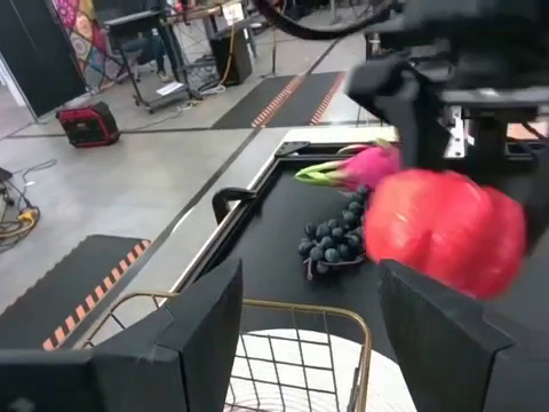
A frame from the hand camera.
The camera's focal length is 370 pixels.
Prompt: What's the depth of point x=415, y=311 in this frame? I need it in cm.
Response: Approximately 8.1 centimetres.

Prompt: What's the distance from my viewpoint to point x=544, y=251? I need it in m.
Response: Maybe 0.430 metres.

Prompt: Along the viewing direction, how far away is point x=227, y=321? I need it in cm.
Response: Maybe 8.4 centimetres.

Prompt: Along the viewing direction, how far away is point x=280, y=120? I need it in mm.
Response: Maybe 3054 millimetres.

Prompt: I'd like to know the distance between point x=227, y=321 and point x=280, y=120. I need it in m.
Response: My estimate is 3.059 metres.

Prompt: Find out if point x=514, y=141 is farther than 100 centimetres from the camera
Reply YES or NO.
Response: NO.

